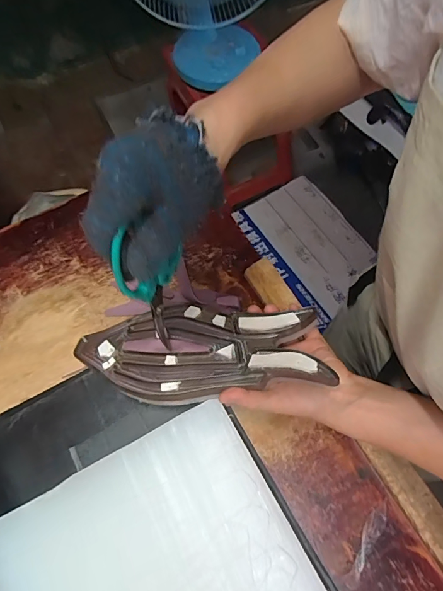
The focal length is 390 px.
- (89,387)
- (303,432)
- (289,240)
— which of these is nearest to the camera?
(303,432)

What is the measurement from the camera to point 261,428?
1.342 ft

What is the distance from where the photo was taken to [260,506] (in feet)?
1.099

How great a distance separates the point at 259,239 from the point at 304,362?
108.7 cm

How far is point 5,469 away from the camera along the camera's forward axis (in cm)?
40.4

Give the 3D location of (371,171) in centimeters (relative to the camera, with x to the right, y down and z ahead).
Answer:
(52.9, -42.7, 137.2)

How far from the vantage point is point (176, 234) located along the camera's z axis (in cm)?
27.9

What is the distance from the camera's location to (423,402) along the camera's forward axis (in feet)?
1.076

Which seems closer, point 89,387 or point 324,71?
point 324,71

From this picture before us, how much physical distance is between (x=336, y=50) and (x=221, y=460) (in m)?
0.374

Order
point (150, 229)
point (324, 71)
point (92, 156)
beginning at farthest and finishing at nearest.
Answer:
1. point (92, 156)
2. point (324, 71)
3. point (150, 229)

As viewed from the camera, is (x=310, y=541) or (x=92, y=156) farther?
(x=92, y=156)

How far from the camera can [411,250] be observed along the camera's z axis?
258 mm

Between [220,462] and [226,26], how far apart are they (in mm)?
1215

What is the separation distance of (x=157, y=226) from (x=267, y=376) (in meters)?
0.173

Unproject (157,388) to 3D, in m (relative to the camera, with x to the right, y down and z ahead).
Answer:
(-0.063, 0.094, 0.388)

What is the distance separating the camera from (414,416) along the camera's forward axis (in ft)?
1.037

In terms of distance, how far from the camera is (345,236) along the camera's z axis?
1.444m

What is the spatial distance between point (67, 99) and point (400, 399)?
1.972m

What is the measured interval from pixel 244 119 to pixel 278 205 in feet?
3.853

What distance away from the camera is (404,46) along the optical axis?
0.286 m

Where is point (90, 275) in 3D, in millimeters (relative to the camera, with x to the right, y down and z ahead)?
(-163, -23, 515)

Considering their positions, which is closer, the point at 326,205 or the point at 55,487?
the point at 55,487
